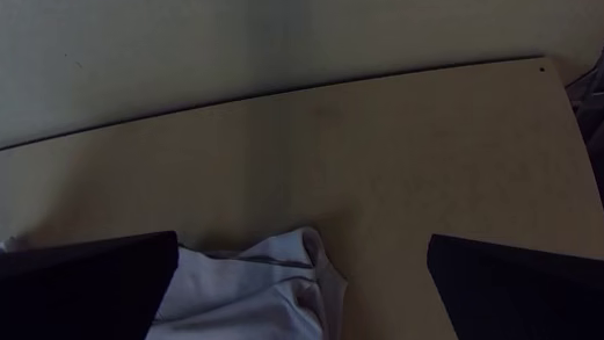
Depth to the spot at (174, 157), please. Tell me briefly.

Approximately 521 mm.

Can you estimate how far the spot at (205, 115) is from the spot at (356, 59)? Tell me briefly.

Around 218 mm.

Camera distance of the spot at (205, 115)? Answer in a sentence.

Its depth is about 535 mm.

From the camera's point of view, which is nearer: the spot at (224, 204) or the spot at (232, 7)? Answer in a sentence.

It's the spot at (232, 7).

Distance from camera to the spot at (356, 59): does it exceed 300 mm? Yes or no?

Yes

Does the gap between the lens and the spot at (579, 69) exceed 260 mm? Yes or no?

Yes

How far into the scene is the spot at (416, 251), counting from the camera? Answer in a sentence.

It's roughly 393 mm from the lens.

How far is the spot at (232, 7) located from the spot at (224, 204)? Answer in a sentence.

They're about 229 mm apart.

